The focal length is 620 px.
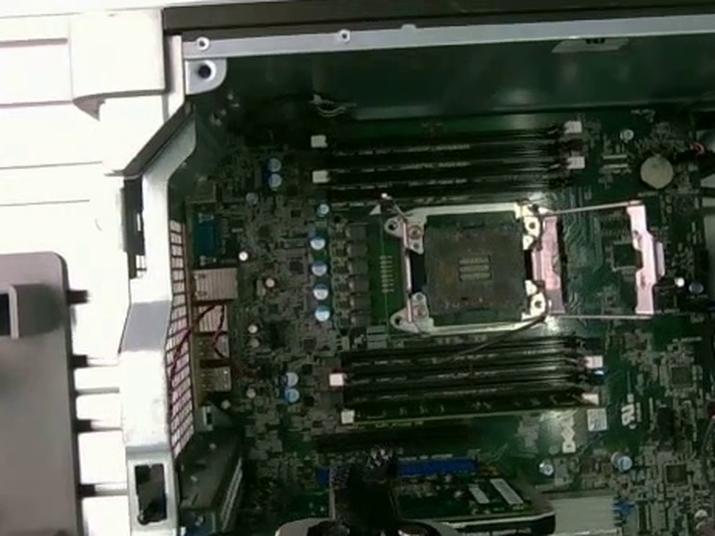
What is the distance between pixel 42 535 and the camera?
35.9cm

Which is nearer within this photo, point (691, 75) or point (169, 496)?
point (169, 496)

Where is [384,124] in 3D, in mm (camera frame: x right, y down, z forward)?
(16, -85, 364)

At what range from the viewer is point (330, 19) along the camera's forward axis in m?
0.212

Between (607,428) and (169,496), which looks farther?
(607,428)

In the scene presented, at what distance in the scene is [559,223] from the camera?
373mm

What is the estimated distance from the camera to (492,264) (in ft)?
1.207

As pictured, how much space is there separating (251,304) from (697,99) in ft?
0.959

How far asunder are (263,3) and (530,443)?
0.946ft

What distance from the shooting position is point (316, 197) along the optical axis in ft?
1.183

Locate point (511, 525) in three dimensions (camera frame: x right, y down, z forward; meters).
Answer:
(0.073, 0.122, 0.298)

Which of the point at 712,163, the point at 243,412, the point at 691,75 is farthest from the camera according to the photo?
the point at 712,163

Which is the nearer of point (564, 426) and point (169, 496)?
point (169, 496)

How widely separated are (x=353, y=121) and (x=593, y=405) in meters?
0.214

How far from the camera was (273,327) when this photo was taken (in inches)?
13.99

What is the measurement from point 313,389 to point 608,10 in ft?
0.805

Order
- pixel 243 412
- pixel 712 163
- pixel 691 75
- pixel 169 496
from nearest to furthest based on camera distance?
1. pixel 169 496
2. pixel 691 75
3. pixel 243 412
4. pixel 712 163

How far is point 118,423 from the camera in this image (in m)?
0.372

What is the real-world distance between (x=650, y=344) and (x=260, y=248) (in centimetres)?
24.1

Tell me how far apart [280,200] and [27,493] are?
23.4cm

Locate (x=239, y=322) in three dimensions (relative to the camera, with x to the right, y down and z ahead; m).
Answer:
(-0.070, 0.032, 0.358)

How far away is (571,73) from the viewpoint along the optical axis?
281 mm

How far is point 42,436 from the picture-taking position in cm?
36.2
